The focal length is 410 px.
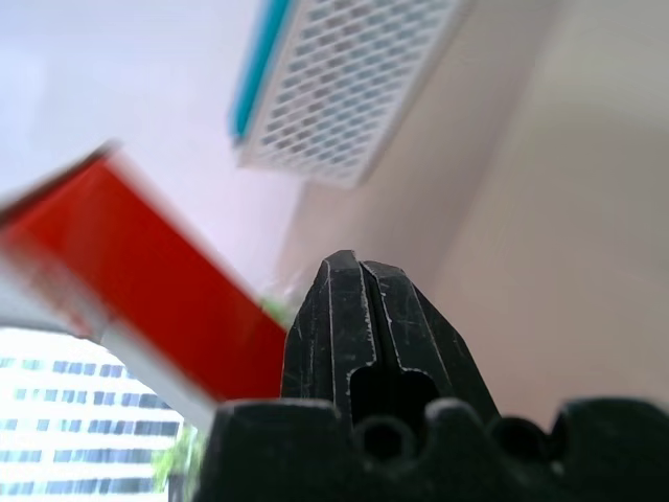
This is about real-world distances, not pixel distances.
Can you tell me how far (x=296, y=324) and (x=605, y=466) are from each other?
0.162ft

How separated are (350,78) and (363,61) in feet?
0.049

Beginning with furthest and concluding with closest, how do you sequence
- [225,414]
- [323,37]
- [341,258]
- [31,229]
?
[323,37]
[31,229]
[341,258]
[225,414]

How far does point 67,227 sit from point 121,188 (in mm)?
31

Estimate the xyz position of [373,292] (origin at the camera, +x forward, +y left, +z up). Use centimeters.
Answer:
(7.8, -0.8, -0.8)

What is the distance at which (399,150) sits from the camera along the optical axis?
350 millimetres

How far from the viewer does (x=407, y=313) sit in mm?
72

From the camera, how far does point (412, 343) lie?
0.067 meters

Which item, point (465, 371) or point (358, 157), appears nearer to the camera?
point (465, 371)

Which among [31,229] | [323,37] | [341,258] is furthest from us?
[323,37]

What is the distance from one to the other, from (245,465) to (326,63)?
0.281 metres

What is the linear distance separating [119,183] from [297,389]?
0.568ft

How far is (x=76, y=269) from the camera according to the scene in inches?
6.74

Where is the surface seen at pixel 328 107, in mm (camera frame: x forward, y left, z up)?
(307, 0, 106)

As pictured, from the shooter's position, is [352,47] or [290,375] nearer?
[290,375]

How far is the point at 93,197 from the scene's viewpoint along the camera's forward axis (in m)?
0.190

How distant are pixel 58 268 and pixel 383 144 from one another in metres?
0.251

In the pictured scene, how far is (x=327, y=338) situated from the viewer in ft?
0.224

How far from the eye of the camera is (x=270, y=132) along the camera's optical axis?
1.032 feet

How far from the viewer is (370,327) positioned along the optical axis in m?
0.069

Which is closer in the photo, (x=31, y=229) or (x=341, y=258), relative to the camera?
(x=341, y=258)

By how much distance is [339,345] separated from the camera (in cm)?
6.5

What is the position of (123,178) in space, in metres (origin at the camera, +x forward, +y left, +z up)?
(0.200, 0.100, 0.035)
